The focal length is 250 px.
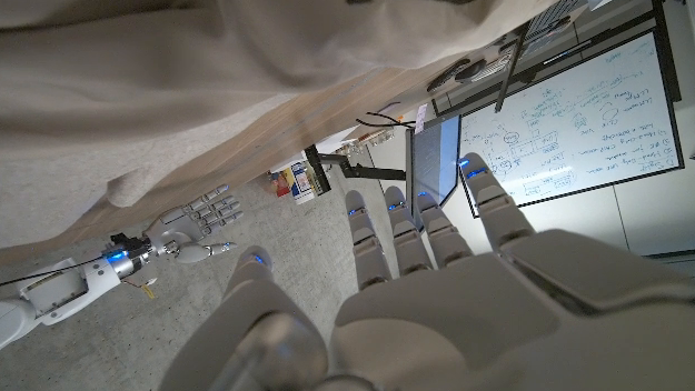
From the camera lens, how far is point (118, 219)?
0.71 meters

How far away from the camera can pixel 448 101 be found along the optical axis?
2.04 m

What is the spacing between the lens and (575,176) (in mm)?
1687

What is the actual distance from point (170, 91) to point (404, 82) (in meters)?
0.58

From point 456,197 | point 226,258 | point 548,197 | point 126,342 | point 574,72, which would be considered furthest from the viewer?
point 456,197

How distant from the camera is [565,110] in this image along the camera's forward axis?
162.5cm

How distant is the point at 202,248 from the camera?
1.915 ft

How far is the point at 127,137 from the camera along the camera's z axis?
12.8 cm

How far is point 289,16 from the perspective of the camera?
10.5cm

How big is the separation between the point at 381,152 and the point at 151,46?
2503 millimetres

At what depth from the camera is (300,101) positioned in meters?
0.43

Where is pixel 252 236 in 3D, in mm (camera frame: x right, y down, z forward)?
(-490, 196, 1276)

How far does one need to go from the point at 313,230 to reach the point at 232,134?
1359mm

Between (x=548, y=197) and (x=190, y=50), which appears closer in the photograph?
(x=190, y=50)

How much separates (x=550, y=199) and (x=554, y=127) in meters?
0.48

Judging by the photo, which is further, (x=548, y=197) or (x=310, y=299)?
(x=548, y=197)

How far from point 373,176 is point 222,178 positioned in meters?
0.62

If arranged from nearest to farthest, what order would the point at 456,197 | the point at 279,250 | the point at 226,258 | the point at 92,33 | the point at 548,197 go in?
the point at 92,33 < the point at 226,258 < the point at 279,250 < the point at 548,197 < the point at 456,197

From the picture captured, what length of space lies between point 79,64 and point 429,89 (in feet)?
3.24

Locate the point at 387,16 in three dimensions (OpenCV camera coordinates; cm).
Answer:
(1.7, -7.0, 10.9)

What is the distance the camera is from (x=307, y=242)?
156.3cm

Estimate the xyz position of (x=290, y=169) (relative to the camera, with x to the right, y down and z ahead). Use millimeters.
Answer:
(-297, -123, 1306)

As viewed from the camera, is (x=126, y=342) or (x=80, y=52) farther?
(x=126, y=342)
